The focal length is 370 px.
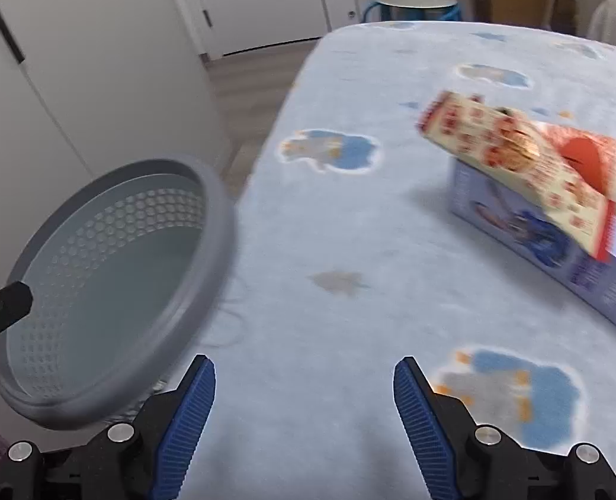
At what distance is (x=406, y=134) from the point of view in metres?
0.29

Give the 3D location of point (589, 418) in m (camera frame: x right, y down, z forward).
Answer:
(0.143, 0.082, 0.127)

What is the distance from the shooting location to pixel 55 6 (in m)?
0.42

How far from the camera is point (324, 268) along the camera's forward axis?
220 mm

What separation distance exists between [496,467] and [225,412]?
148 mm

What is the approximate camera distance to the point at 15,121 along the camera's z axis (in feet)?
1.32

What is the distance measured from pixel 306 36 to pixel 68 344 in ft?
5.97

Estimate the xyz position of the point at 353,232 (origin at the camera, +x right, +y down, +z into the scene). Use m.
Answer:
(0.029, -0.011, 0.233)

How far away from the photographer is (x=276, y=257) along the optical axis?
0.765 ft

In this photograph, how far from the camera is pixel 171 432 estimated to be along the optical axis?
0.250 ft

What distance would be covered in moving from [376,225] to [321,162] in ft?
0.27

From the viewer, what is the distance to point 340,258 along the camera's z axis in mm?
223

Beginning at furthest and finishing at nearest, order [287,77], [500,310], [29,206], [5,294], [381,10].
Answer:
[287,77] > [381,10] > [29,206] > [500,310] > [5,294]

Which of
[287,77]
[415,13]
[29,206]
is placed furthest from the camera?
[287,77]

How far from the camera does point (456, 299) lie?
18.9 cm

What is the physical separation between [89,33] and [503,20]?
4.629 ft

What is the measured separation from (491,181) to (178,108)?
846 millimetres

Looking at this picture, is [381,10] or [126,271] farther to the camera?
[381,10]

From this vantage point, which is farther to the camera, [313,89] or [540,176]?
[313,89]

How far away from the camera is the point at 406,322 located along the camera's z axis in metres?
0.19

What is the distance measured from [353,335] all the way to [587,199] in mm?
145

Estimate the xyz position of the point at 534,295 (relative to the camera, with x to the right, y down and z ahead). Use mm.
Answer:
(129, 24, 178)

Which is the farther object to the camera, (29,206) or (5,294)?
(29,206)
